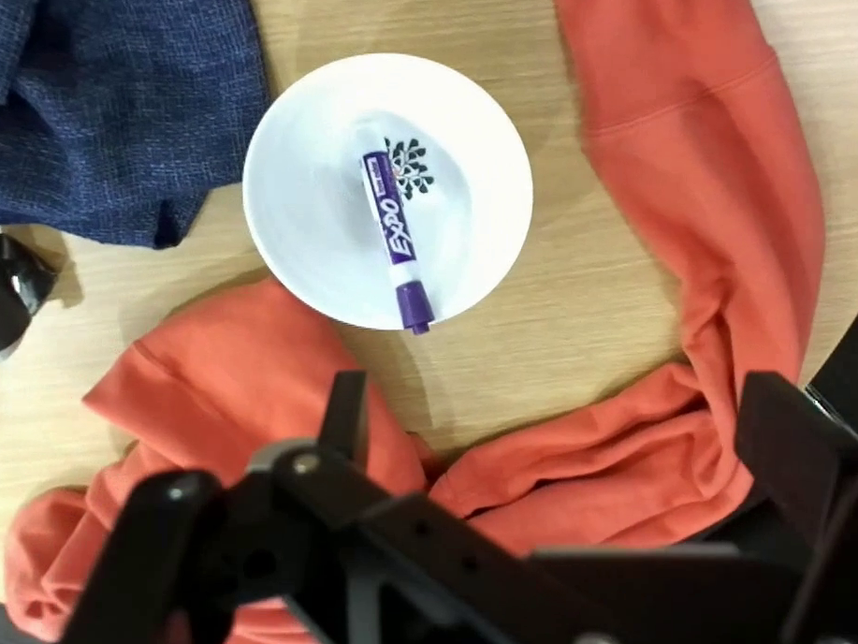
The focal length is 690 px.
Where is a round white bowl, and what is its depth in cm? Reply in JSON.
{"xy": [313, 195], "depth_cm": 40.1}
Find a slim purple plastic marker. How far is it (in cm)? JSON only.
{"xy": [397, 236], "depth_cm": 37.6}
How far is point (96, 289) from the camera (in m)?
0.458
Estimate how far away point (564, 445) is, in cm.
49.4
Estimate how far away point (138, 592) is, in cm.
8.6
